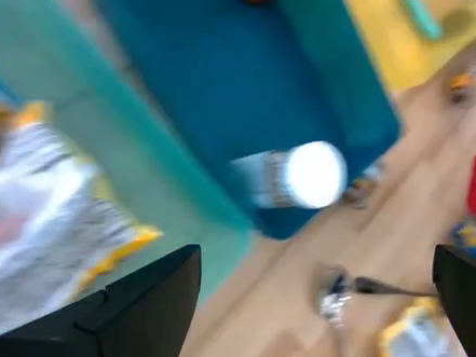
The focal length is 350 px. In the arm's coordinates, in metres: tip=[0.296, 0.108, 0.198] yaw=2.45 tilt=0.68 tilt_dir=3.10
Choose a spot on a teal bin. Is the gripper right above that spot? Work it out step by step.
Teal bin: pixel (18, 36)
Where the gripper would land: (163, 230)
Error right in the picture ≈ -0.099 m
Error up in the picture ≈ 0.136 m
Picture right, in the arm's axes = (cos(yaw), sin(yaw)) = (cos(2.45), sin(2.45)) = (-0.770, 0.638)
Picture up, in the arm's axes = (-sin(yaw), cos(yaw)) = (-0.638, -0.770)
Move = error right × picture right + error up × picture up = -0.099 × (-0.770, 0.638) + 0.136 × (-0.638, -0.770) = (-0.011, -0.168) m
Goal = tip + move = (0.296, 0.108) + (-0.011, -0.168) = (0.285, -0.060) m
Length of the move = √((-0.011)² + (-0.168)²) = 0.168 m
Lined up (within 0.02 m)? 0.168 ≥ 0.02, so no
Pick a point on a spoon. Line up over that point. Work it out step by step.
Spoon: pixel (335, 282)
Where the gripper would land: (163, 230)
Error right in the picture ≈ 0.161 m
Error up in the picture ≈ -0.055 m
Picture right, in the arm's axes = (cos(yaw), sin(yaw)) = (cos(2.45), sin(2.45)) = (-0.770, 0.638)
Picture up, in the arm's axes = (-sin(yaw), cos(yaw)) = (-0.638, -0.770)
Move = error right × picture right + error up × picture up = 0.161 × (-0.770, 0.638) + (-0.055) × (-0.638, -0.770) = (-0.089, 0.145) m
Goal = tip + move = (0.296, 0.108) + (-0.089, 0.145) = (0.207, 0.253) m
Length of the move = √((-0.089)² + 0.145²) = 0.170 m
Lined up to begin with (within 0.02 m)? 0.170 ≥ 0.02, so no
